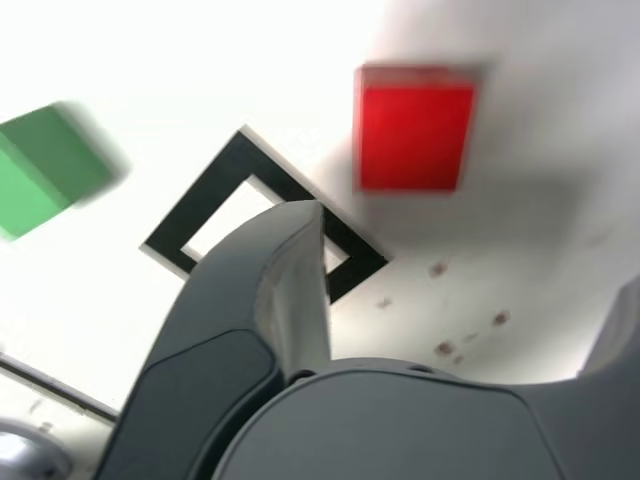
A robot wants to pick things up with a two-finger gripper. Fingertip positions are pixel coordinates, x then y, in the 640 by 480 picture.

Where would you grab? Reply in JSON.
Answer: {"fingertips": [[330, 118], [479, 118]]}

